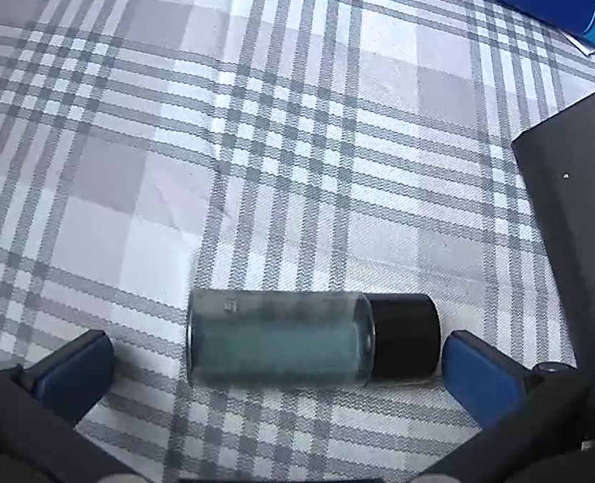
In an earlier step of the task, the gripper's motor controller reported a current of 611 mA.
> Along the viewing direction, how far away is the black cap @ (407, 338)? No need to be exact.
13 cm
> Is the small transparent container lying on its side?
Yes, the small transparent container is lying on its side.
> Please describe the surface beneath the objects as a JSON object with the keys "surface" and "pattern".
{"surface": "cloth", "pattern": "plaid"}
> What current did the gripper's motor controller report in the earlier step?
The gripper's motor controller reported a current of 611 mA.
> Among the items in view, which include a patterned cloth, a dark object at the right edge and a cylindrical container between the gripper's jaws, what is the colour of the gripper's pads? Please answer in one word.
Blue
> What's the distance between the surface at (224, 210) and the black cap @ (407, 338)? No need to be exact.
7 cm
